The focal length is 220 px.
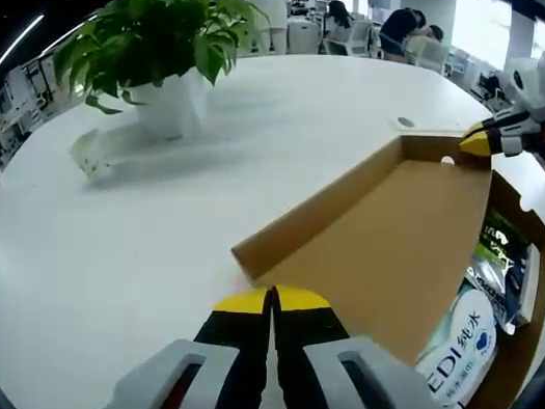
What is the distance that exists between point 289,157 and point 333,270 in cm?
19.8

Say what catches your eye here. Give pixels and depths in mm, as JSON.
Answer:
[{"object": "white tabletop", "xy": [111, 242], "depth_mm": 237}]

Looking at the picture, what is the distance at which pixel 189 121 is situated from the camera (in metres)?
0.364

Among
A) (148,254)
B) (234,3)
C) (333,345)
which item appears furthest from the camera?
(234,3)

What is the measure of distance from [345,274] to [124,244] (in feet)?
0.852

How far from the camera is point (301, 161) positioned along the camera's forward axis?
0.319 meters

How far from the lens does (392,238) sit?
0.609 ft

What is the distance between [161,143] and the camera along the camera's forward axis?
0.370 meters

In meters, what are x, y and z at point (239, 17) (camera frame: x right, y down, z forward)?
(-0.058, -0.339, 0.290)

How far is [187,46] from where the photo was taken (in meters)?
0.237

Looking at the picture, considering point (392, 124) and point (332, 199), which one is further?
point (392, 124)

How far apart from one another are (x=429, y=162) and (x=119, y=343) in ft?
1.498

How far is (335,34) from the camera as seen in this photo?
6.647 feet

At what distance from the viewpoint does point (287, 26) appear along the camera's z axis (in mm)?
1956

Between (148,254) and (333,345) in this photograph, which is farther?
(148,254)

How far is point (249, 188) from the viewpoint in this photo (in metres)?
0.289

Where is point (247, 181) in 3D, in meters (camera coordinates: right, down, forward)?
(-0.034, -0.032, 0.298)

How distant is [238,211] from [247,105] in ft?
0.939
